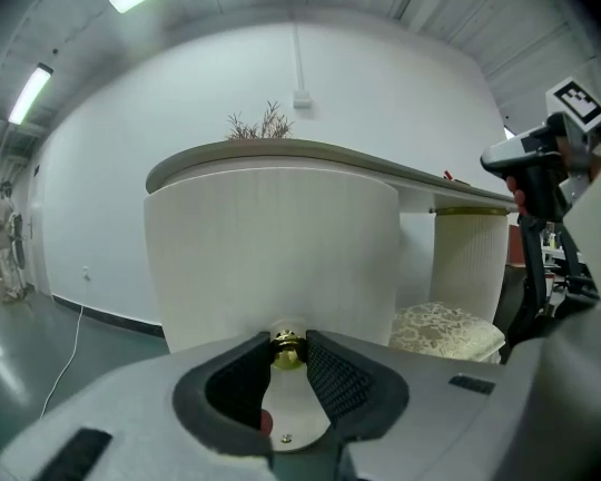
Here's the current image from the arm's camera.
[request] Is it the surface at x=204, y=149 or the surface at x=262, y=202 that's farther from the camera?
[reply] The surface at x=204, y=149
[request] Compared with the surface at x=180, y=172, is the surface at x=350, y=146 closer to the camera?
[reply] No
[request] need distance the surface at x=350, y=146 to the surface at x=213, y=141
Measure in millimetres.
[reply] 711 millimeters
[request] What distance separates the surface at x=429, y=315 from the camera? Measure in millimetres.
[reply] 385 millimeters
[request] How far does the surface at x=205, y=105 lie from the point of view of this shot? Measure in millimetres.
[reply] 732 millimeters
